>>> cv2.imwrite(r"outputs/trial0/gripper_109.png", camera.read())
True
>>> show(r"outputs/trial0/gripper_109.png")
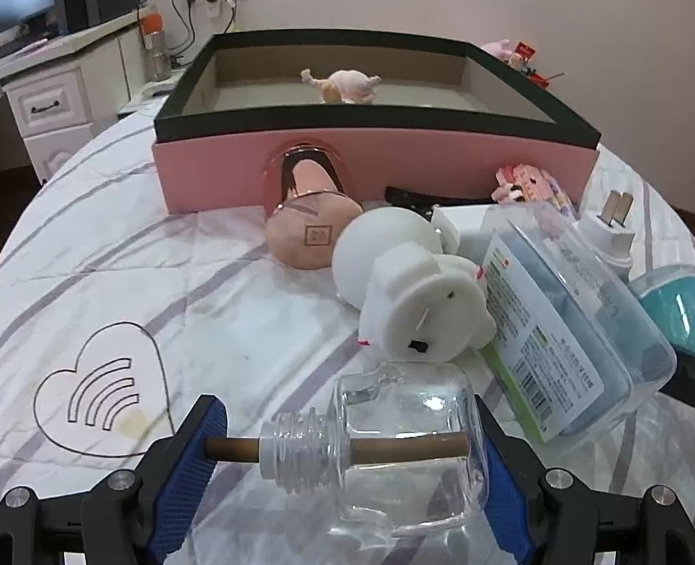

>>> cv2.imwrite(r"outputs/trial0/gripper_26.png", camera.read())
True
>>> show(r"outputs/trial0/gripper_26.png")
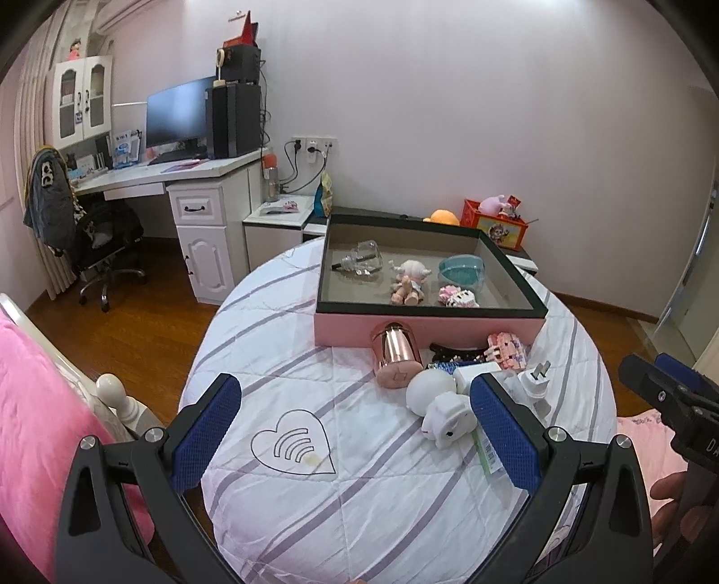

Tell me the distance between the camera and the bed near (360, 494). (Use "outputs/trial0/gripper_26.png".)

Close to 6.7 in.

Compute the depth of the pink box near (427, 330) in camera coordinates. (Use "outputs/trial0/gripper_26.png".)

The depth is 11.3 in.

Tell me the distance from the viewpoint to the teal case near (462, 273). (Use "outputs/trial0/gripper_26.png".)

Maybe 14.5 in.

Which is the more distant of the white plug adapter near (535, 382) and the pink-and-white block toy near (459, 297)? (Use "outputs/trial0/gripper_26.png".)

the pink-and-white block toy

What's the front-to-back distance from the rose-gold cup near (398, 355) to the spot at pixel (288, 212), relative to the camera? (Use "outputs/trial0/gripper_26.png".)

Estimated 40.9 in.

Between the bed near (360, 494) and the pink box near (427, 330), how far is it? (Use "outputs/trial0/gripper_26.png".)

I get 7.0 in.

